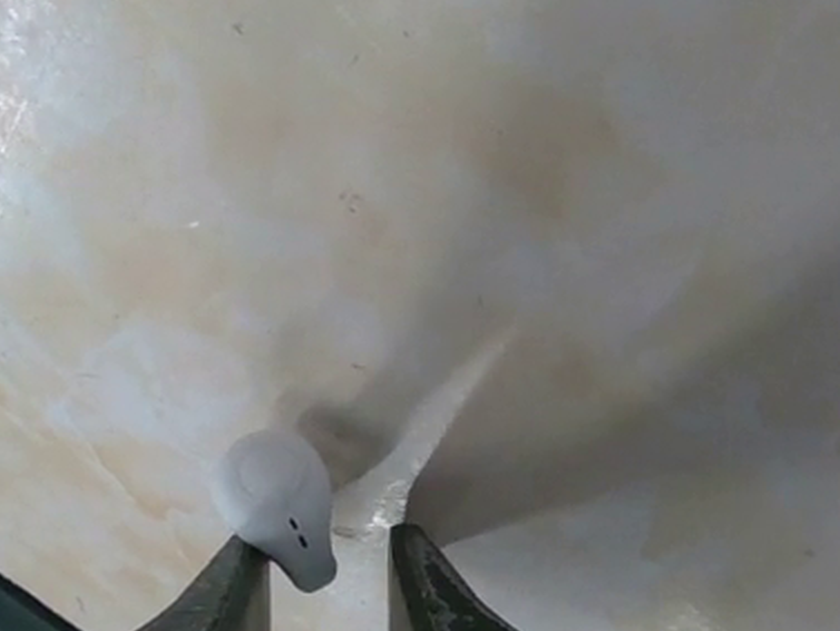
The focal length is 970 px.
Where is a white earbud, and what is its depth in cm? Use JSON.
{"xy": [268, 478], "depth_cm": 13.1}
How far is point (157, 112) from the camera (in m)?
0.12
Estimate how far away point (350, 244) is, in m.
0.12
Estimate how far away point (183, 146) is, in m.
0.12
